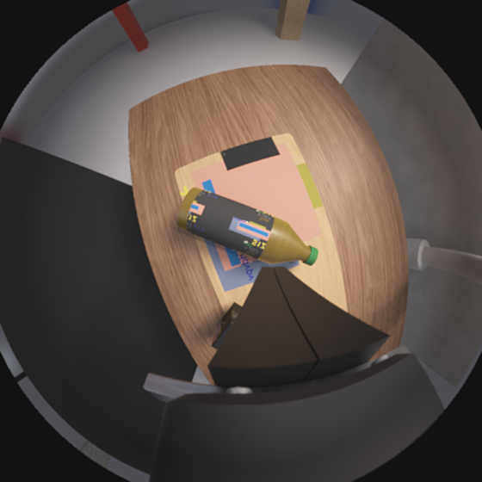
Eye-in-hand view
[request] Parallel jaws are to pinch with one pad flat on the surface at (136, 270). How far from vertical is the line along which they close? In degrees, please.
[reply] 90°.
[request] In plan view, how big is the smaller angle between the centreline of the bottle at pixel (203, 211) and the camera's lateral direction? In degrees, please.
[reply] 21°.
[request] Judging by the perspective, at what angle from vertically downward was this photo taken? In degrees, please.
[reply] 3°.
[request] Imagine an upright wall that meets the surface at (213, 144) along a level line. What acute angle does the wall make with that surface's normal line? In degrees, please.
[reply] 0°.
